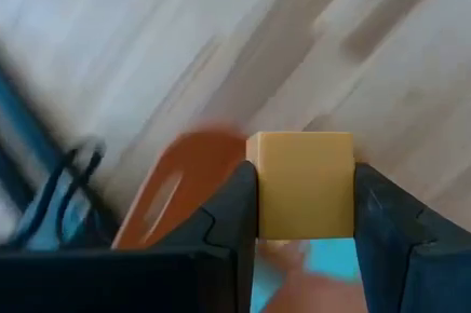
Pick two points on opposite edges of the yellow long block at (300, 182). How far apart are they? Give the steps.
Physical span ≈ 2.9 cm
Edges: (300, 133), (300, 239)
Span in pixels = 239 - 133 = 106 px
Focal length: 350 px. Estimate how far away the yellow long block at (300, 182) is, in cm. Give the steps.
Distance = focal length * physical span / span in pixels = 350 * 2.9 / 106 = 9.6 cm
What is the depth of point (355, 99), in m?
0.235
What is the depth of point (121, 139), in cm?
30.3
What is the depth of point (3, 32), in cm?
35.3
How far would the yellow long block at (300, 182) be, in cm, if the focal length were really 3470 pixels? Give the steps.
Distance = focal length * physical span / span in pixels = 3470 * 2.9 / 106 = 94.9 cm
